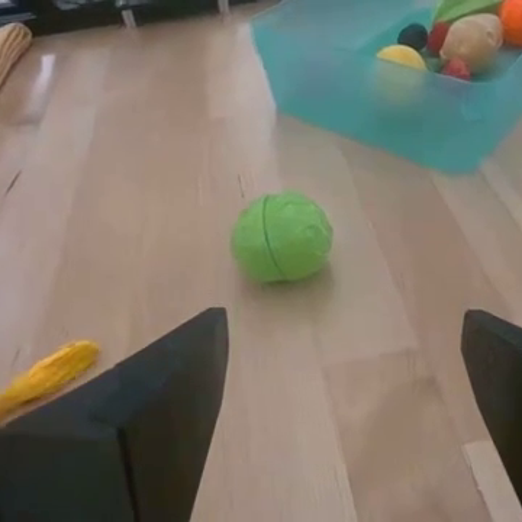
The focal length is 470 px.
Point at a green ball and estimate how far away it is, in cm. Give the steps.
Pixel: (283, 238)
Edges: (231, 237), (332, 237)
Apparent span = 332 - 231 = 101 px
Physical span ≈ 5.3 cm
Distance from the camera = focal length × physical span / apparent span = 470 × 5.3 / 101 = 24.7 cm
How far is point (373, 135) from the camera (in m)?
0.327
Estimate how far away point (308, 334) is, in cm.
23.6
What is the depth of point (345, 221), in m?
0.288
